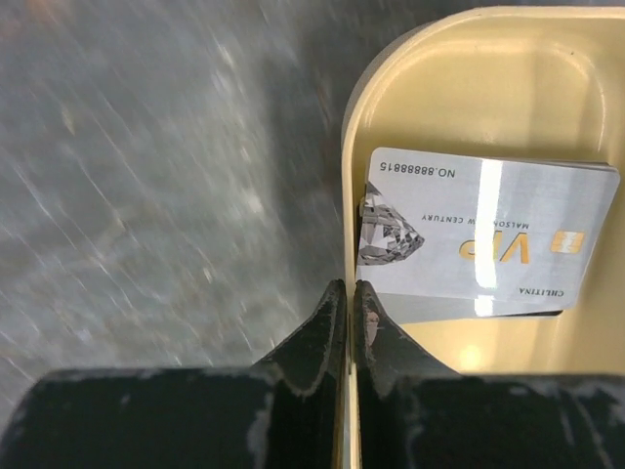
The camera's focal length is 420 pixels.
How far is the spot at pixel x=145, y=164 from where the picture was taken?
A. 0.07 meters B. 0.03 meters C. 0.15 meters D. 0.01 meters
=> C
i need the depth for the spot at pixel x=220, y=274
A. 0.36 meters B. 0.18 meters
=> B
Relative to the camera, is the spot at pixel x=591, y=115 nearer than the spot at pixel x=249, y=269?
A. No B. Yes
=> B
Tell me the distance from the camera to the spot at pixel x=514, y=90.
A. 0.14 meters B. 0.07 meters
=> A
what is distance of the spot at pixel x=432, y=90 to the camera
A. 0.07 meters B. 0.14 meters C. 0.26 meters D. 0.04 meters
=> B
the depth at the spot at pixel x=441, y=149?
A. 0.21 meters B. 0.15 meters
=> B
